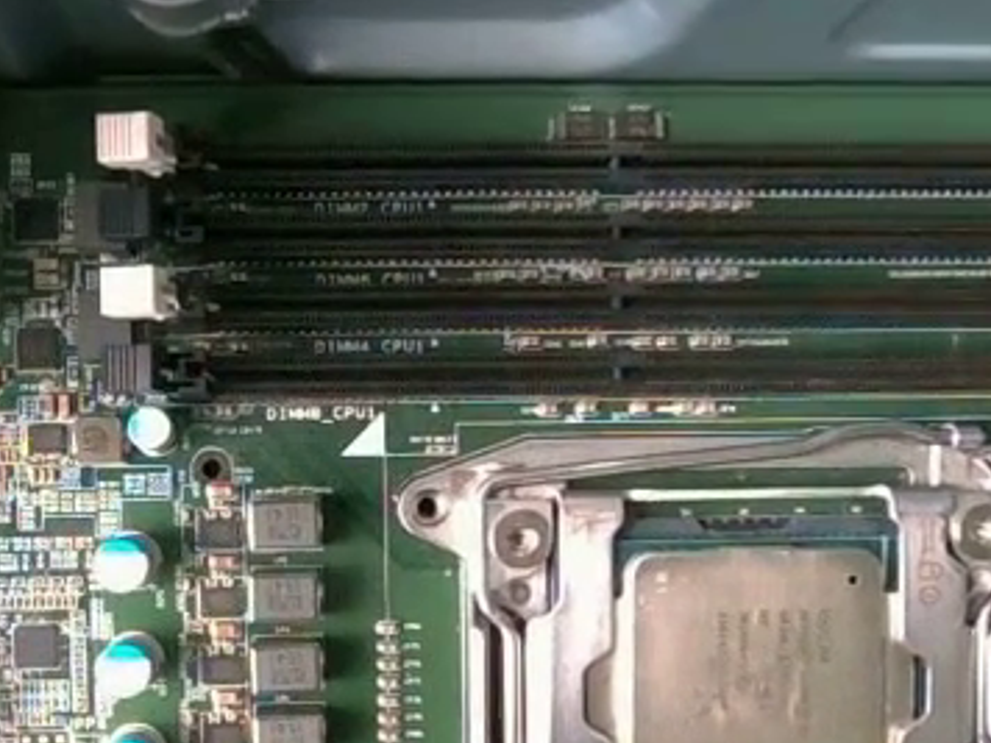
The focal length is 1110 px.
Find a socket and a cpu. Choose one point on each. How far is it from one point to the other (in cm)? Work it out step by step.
Socket: pixel (513, 683), depth ≈ 16.4 cm
Cpu: pixel (755, 694), depth ≈ 16.3 cm
Offset across the image ≈ 3.6 cm
Depth offset = 16.4 − 16.3 = 0.1 cm
Straight-line distance = √(offset across the image² + depth offset²) = √(3.6² + 0.1²) = 3.6 cm
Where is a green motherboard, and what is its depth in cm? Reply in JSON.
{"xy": [9, 544], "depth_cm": 16.6}
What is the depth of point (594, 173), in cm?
16.5
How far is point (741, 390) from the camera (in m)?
0.167
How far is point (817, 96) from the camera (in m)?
0.166
